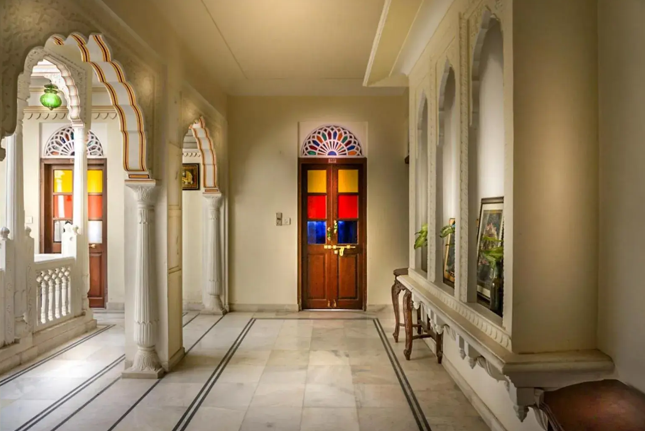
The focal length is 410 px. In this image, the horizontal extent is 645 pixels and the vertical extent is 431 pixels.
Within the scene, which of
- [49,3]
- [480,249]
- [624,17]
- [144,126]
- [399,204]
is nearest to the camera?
[624,17]

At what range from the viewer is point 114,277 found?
6.84 meters

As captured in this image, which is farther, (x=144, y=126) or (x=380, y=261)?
(x=380, y=261)

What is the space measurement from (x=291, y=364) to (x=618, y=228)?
329 centimetres

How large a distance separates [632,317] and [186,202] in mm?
6430

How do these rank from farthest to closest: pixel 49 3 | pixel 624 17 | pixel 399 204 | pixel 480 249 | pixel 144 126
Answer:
pixel 399 204 → pixel 144 126 → pixel 480 249 → pixel 49 3 → pixel 624 17

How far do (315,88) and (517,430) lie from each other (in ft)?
17.6

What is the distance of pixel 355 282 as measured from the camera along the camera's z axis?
6731mm

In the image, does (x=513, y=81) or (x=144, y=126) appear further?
(x=144, y=126)

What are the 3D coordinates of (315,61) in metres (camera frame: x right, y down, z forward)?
(-0.09, -2.00, 5.39)

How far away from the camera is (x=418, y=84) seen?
429cm

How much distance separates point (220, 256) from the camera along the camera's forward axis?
655 cm

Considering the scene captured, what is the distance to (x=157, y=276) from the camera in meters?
4.01

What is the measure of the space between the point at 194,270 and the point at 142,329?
3143 millimetres

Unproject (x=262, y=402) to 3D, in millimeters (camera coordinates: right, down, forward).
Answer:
(-494, 1539, 3411)

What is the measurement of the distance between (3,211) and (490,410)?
21.5 ft

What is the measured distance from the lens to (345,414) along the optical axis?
319cm

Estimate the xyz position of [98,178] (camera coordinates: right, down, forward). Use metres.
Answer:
(-3.73, -0.62, 6.93)

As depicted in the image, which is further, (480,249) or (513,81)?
(480,249)

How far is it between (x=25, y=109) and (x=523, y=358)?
24.9 feet

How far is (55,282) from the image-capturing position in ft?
16.7

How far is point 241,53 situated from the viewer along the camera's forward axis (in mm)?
5056

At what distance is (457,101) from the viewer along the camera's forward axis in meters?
2.95
